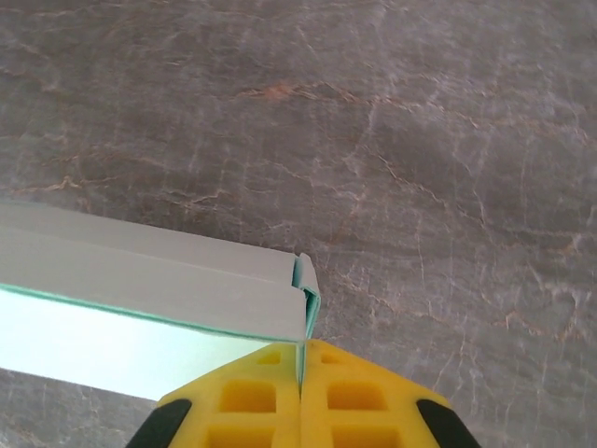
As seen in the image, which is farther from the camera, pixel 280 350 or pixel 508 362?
pixel 508 362

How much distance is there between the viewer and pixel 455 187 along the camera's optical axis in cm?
21.5

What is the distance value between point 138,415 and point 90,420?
32 millimetres

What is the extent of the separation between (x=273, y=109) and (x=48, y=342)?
0.566 ft

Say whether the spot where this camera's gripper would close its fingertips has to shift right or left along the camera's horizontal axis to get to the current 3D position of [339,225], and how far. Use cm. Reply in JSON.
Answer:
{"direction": "right", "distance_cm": 2.2}

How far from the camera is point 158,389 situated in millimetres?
111

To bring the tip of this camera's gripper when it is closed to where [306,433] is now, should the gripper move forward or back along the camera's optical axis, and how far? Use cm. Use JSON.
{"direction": "back", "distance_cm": 3.8}

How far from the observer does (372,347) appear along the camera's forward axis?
213 mm

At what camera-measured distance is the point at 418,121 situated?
0.22 meters

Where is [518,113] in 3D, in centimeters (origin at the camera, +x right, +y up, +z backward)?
(12.8, 6.4, -21.4)

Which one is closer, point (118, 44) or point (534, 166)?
point (534, 166)

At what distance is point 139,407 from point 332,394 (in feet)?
0.67

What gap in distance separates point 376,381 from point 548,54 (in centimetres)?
23.5

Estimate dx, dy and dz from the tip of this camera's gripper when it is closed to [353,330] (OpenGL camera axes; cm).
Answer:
(3.0, -3.0, -12.2)

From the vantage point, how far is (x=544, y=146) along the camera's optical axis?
21.1cm

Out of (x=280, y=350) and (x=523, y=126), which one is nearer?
(x=280, y=350)

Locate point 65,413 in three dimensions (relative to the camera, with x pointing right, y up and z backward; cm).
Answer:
(-15.0, -12.3, -23.0)

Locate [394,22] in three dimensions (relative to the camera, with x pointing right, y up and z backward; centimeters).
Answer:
(5.7, 12.4, -22.6)

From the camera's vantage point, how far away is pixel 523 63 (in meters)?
0.22

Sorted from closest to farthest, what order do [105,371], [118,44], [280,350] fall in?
[280,350], [105,371], [118,44]

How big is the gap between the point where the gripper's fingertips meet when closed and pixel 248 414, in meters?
0.04

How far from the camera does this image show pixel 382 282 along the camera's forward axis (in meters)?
0.21

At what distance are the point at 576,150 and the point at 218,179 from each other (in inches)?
8.41

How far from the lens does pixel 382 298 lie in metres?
0.21

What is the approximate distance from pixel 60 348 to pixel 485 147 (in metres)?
0.23

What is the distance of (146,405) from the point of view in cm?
22.5

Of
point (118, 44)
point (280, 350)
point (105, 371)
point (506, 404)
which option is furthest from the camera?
point (118, 44)
